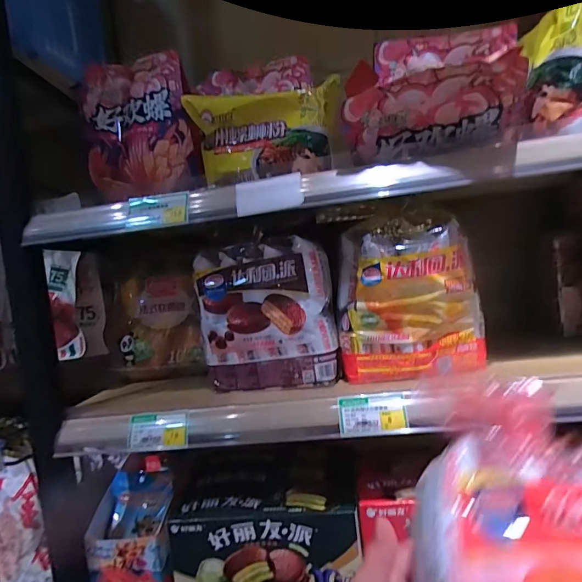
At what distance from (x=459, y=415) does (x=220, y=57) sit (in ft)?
2.390

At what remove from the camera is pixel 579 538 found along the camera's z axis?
226 millimetres

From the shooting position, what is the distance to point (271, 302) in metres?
0.489

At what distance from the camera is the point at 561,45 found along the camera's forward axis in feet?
1.527

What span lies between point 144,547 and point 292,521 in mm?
199

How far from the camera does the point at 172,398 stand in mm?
603

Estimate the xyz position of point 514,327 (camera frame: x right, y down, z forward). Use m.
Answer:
(0.363, 0.059, 0.651)

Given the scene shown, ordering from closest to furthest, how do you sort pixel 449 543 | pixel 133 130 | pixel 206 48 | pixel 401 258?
pixel 449 543 → pixel 401 258 → pixel 133 130 → pixel 206 48

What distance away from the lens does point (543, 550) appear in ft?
0.747

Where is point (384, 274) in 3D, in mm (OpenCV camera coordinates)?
(105, -19, 448)

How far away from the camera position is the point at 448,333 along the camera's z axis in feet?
1.545

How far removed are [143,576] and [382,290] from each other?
47.7cm

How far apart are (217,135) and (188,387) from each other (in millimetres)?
391

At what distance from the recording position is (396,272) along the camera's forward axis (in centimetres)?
44.6

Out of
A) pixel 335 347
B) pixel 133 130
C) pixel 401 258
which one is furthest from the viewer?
pixel 133 130

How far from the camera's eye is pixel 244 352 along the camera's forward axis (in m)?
0.510

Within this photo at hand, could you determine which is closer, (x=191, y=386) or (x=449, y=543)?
(x=449, y=543)

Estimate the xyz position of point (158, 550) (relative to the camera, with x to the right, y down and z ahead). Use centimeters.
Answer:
(-17.1, 33.7, 52.1)

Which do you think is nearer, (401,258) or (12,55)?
(401,258)

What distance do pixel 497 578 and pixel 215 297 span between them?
378 mm

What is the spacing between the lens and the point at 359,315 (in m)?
0.474

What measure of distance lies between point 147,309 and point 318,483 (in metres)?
0.361

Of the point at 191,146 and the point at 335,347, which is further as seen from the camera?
the point at 191,146
